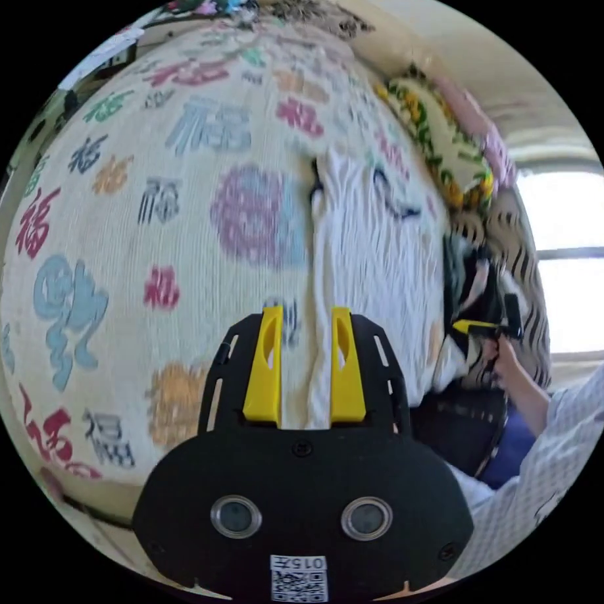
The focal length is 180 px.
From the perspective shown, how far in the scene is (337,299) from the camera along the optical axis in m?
0.311

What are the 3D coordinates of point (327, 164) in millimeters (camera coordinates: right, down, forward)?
(52, -282, 316)

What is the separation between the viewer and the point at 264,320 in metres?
0.104

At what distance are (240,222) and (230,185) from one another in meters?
0.060

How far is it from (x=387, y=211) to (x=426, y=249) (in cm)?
25.2

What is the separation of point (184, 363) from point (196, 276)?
0.107 metres

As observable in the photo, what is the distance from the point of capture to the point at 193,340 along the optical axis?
0.200 m

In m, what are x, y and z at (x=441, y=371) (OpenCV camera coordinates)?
(0.543, 0.272, 0.570)

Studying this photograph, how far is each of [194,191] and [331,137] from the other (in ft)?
1.120

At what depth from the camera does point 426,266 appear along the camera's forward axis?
0.523 meters

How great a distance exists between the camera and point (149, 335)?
0.564ft

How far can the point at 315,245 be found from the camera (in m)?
0.293

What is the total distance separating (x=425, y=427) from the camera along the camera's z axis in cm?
58.6

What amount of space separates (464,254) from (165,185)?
3.373ft

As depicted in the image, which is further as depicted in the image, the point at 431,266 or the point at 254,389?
the point at 431,266

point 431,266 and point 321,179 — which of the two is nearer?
point 321,179

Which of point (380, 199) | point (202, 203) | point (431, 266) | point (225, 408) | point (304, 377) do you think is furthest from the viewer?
point (431, 266)

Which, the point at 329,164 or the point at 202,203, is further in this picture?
the point at 329,164

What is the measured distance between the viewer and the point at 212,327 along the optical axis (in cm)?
21.4

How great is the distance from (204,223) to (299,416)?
1.046 feet

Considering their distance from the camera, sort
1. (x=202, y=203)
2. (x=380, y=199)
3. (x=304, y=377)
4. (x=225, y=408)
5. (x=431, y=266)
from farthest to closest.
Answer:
1. (x=431, y=266)
2. (x=380, y=199)
3. (x=304, y=377)
4. (x=202, y=203)
5. (x=225, y=408)

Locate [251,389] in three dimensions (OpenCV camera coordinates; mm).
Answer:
(-21, 36, 70)

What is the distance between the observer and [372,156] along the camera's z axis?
0.396 m
